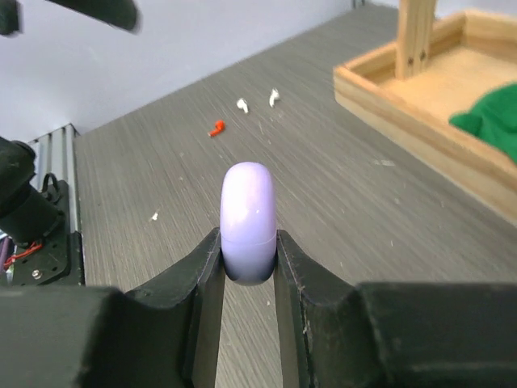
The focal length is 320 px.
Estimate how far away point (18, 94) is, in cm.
59.0
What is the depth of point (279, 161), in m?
0.42
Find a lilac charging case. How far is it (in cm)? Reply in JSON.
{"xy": [248, 204], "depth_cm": 11.0}
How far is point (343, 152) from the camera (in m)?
0.40
